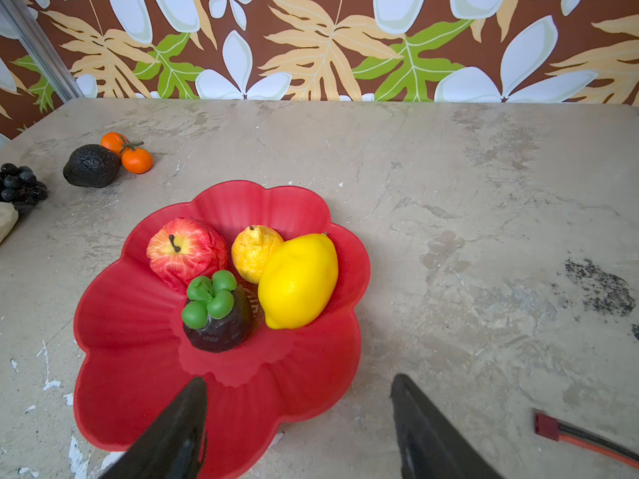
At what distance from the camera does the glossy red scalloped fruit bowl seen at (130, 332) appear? 233 mm
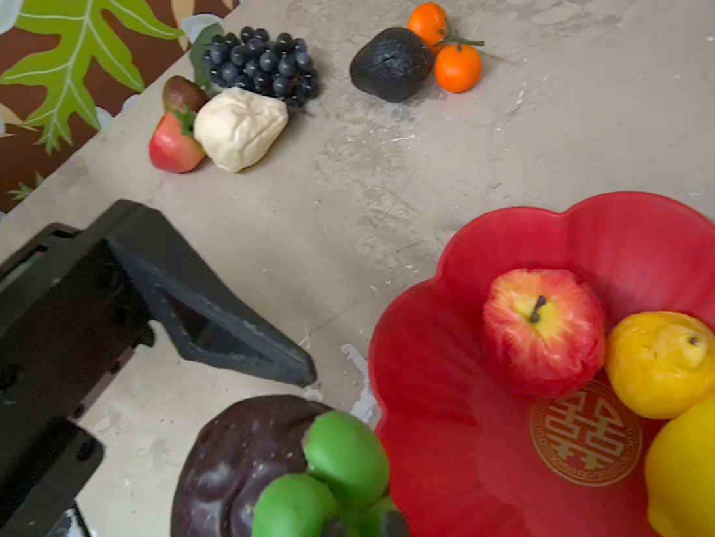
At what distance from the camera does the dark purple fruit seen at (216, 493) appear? 106 mm
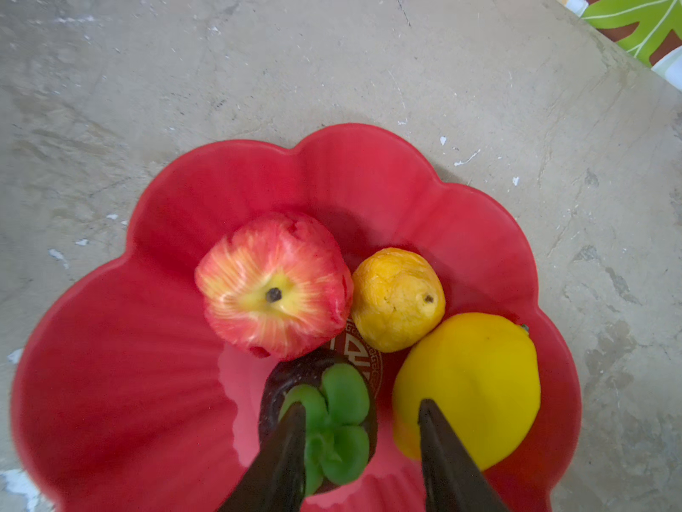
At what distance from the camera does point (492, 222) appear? 168 mm
